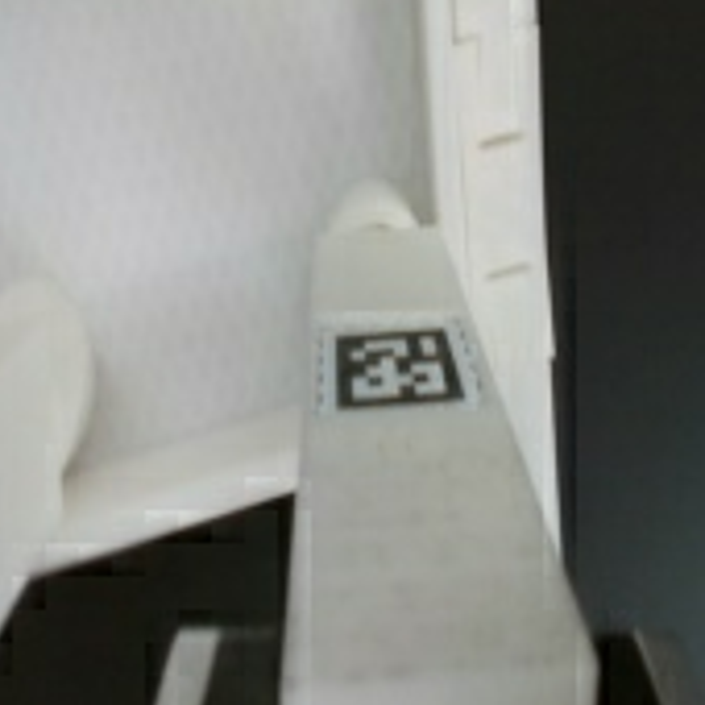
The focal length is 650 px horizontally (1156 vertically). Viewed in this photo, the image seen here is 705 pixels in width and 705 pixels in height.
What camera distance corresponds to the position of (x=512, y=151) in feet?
0.557

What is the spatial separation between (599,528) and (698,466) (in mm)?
35

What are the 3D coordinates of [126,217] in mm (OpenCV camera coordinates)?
(-68, -23, 200)

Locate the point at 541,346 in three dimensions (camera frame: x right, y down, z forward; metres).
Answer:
(0.052, -0.001, 0.177)

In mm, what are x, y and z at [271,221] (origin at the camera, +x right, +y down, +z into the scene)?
(-25, -22, 200)

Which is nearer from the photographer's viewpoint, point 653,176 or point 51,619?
point 653,176

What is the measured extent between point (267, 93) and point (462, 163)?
0.199 feet

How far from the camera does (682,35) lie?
193 millimetres

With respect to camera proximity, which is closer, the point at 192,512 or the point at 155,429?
the point at 192,512

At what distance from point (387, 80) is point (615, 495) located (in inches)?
4.23

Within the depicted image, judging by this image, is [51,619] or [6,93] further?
[51,619]

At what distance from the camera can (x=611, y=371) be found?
0.208m

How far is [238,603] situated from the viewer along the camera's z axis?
8.66 inches

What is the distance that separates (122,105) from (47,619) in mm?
98

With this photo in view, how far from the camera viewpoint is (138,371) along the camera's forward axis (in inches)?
8.16

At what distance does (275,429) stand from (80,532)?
56 mm

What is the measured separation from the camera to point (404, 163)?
19.7cm

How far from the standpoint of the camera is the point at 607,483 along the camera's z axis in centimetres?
21.4

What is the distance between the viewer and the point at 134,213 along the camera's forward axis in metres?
0.200

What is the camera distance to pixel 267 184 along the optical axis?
198mm

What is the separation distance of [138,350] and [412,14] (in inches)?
3.99
